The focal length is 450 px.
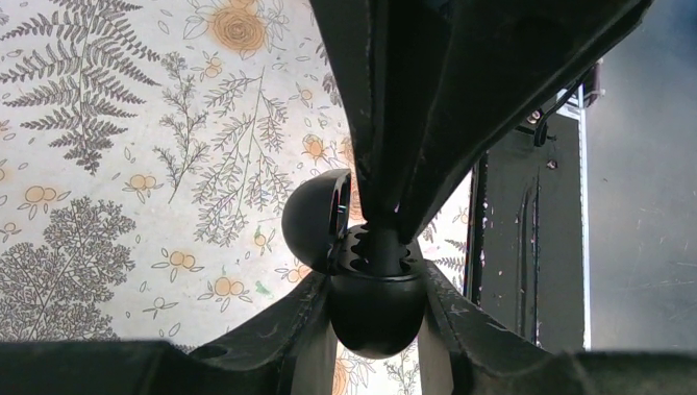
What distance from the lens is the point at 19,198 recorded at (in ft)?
0.989

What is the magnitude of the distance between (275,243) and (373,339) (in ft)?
0.814

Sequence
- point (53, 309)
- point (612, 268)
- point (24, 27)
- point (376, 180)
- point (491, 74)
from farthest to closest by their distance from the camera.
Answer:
point (612, 268) > point (24, 27) > point (53, 309) > point (376, 180) > point (491, 74)

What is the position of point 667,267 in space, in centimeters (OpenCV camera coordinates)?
(35.7, 7.8, 46.9)

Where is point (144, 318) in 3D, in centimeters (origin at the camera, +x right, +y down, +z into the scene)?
(-13.4, 8.0, 30.3)

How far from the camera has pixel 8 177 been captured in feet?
0.995

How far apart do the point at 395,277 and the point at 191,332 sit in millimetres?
248

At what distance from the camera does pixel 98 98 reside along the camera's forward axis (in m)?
0.335

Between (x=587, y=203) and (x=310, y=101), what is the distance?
30.5cm

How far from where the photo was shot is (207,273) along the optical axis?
0.323 m

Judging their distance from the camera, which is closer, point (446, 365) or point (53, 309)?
point (446, 365)

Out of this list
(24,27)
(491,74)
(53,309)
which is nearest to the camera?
(491,74)

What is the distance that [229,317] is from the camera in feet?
1.046

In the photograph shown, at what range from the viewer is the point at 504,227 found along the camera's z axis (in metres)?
0.414

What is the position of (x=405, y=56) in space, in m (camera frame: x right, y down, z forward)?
(0.011, -0.026, 0.083)

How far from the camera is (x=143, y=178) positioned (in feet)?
1.077

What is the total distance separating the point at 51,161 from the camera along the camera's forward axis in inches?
12.35

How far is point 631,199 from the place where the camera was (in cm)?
48.1

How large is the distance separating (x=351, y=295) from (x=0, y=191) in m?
0.296

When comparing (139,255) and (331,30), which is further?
(139,255)

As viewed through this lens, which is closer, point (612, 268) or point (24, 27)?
point (24, 27)

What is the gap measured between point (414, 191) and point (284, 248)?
0.260 m

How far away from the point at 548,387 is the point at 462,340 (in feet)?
0.145
